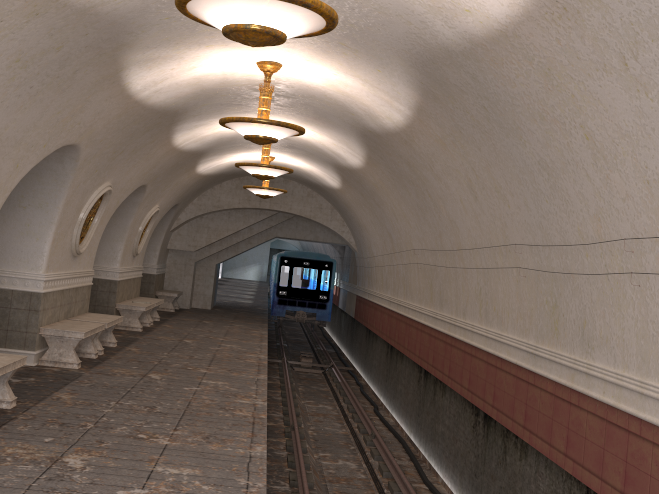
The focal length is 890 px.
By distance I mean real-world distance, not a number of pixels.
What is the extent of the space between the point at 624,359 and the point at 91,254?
10240 mm

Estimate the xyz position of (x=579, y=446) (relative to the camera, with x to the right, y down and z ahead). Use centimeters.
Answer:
(199, 159, 724)

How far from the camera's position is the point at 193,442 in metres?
8.28

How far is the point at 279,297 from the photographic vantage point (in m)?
31.7

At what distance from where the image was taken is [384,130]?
1156cm

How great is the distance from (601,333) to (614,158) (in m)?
1.61

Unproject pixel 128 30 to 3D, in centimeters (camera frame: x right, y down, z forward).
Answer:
(-182, -196, 789)

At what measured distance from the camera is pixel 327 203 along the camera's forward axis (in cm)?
2466

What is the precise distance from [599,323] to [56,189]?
24.2ft

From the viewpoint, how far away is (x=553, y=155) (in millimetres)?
6955

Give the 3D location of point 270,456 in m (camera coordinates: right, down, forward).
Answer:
(-0.84, 2.96, 12.71)

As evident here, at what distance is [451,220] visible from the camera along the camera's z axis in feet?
37.9

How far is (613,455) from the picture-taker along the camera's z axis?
656 centimetres

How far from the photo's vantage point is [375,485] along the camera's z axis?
40.2 feet

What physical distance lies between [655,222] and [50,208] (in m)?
8.32

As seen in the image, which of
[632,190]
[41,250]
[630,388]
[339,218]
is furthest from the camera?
[339,218]

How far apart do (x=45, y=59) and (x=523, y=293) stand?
16.6ft

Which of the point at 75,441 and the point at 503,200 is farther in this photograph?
the point at 503,200

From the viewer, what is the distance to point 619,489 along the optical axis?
641 cm

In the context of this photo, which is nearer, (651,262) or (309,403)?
(651,262)

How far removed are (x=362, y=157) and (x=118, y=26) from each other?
728 centimetres

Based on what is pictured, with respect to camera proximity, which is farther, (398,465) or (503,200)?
(398,465)

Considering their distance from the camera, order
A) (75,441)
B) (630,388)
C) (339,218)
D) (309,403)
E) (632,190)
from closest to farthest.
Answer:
(632,190) < (630,388) < (75,441) < (309,403) < (339,218)
